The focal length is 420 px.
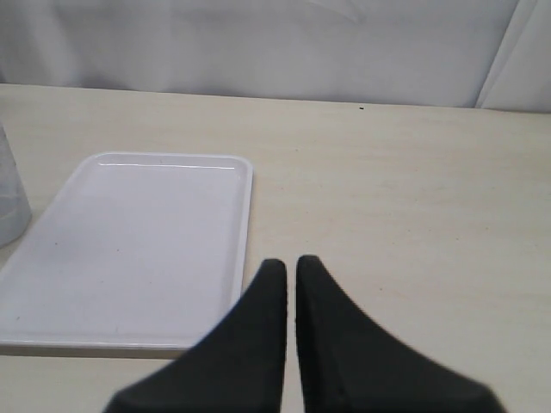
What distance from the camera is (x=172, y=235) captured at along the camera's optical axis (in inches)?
16.41

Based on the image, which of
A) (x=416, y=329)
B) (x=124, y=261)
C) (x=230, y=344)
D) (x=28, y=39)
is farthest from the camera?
(x=28, y=39)

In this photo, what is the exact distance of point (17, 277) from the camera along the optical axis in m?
0.369

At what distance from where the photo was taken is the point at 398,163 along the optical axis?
0.537 meters

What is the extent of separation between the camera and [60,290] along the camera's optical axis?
35.8 centimetres

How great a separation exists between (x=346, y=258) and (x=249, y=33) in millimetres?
401

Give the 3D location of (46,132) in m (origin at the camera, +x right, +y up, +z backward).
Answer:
(-0.314, 0.078, -0.590)

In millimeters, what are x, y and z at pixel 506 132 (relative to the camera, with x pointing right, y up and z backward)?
(334, 82, -616)

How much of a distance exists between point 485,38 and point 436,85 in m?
0.089

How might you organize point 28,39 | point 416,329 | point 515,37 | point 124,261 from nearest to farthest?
point 416,329, point 124,261, point 515,37, point 28,39

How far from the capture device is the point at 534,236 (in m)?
0.429

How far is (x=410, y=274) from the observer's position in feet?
1.253

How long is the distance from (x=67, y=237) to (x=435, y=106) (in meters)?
0.560

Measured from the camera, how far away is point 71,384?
0.294 meters

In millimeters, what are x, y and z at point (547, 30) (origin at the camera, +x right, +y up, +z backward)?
(373, 217, -585)

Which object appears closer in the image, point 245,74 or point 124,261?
point 124,261

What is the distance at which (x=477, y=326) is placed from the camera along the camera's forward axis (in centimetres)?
33.8

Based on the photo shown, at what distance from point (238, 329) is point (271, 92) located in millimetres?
648

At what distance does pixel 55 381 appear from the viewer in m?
0.294

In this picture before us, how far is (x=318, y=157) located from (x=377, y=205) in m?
0.115

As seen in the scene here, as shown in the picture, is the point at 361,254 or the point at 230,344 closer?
the point at 230,344

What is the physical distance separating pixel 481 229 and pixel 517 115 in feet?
1.042
